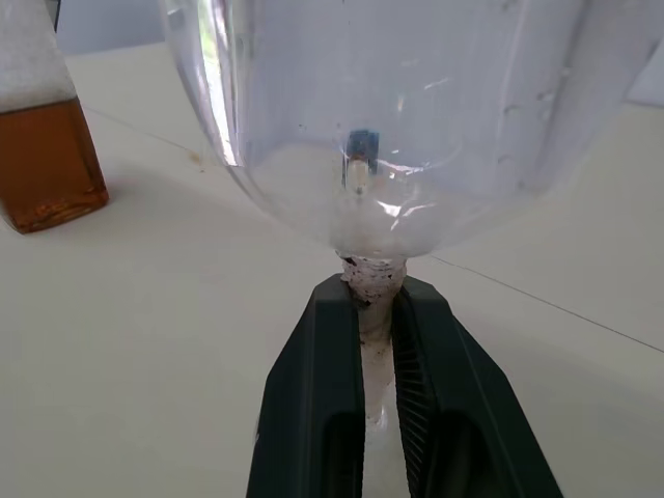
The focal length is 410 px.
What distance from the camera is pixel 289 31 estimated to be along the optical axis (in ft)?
0.237

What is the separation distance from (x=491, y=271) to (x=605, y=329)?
54mm

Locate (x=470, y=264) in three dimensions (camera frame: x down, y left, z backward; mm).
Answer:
(7, -74, -207)

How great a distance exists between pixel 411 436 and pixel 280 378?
0.081 ft

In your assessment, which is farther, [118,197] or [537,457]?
[118,197]

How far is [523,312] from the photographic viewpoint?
0.595 feet

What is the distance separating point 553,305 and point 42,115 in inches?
10.60

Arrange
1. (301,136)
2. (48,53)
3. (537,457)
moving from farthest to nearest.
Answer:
(48,53) → (301,136) → (537,457)

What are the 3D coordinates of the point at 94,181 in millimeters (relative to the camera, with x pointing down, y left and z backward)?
(-42, 137, -239)

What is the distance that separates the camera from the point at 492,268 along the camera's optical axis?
0.204 m

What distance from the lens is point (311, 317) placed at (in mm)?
72

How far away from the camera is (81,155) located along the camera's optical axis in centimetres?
22.9

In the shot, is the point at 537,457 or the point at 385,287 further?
the point at 385,287

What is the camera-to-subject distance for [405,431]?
0.073m

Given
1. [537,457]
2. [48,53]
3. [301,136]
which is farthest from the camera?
[48,53]

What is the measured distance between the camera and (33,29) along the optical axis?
0.191 meters

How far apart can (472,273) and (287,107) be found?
151 mm

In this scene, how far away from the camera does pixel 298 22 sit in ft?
0.234

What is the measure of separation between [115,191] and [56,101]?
6.3 cm

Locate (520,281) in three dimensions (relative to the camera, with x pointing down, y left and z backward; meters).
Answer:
(0.015, -0.095, -0.198)

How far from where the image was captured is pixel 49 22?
19.6 cm

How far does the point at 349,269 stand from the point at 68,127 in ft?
0.692
